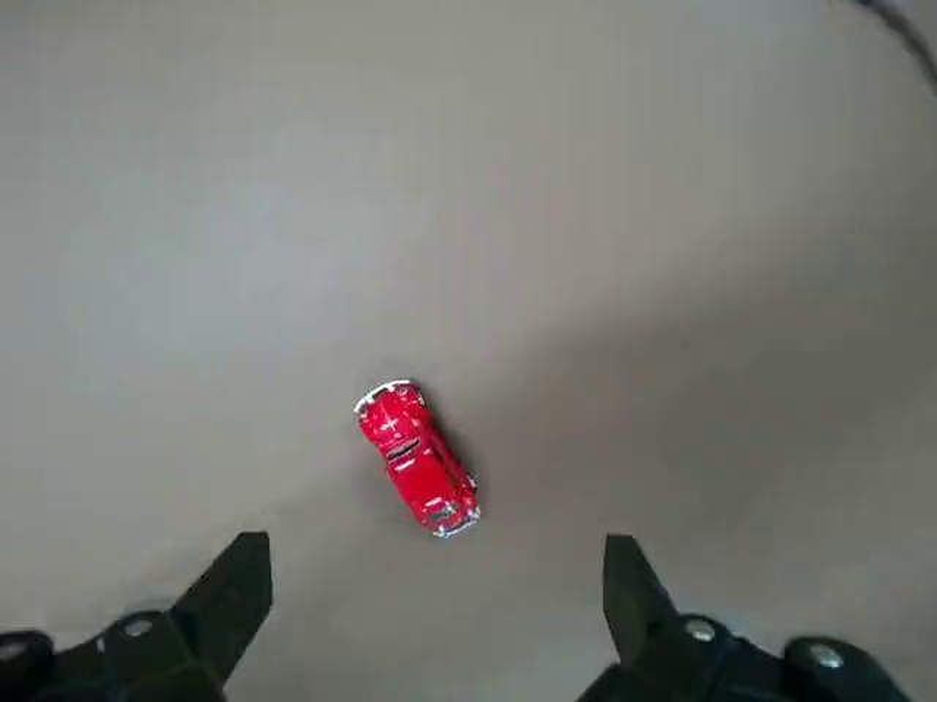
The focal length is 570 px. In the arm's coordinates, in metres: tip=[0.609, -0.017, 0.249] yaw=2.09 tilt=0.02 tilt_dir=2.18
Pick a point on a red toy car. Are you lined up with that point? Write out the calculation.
Red toy car: pixel (434, 483)
Spot straight below the gripper: (459, 386)
Gap right in the picture ≈ -0.016 m
Gap up in the picture ≈ -0.061 m
Picture right, in the arm's axes = (cos(yaw), sin(yaw)) = (cos(2.09), sin(2.09)) = (-0.496, 0.868)
Picture up, in the arm's axes = (-sin(yaw), cos(yaw)) = (-0.868, -0.496)
Move = gap right × picture right + gap up × picture up = -0.016 × (-0.496, 0.868) + (-0.061) × (-0.868, -0.496) = (0.061, 0.016) m
Target = tip + move = (0.609, -0.017) + (0.061, 0.016) = (0.670, -0.001) m
Length of the move = √(0.061² + 0.016²) = 0.063 m
Lined up (within 0.02 m)? 0.063 ≥ 0.02, so no
